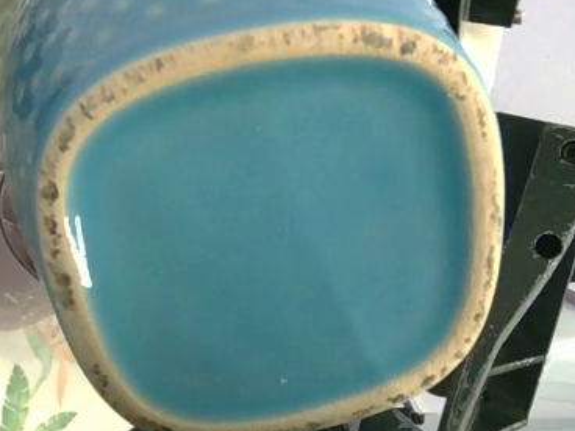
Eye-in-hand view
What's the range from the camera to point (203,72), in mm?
The depth is 68 millimeters.
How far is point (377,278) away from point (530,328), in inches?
That's roughly 6.2 inches.
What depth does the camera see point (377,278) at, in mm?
Approximately 78 millimeters.
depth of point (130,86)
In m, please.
I'd estimate 0.068 meters.
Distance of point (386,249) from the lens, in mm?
Somewhere near 77 millimeters.
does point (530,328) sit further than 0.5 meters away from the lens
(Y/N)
N
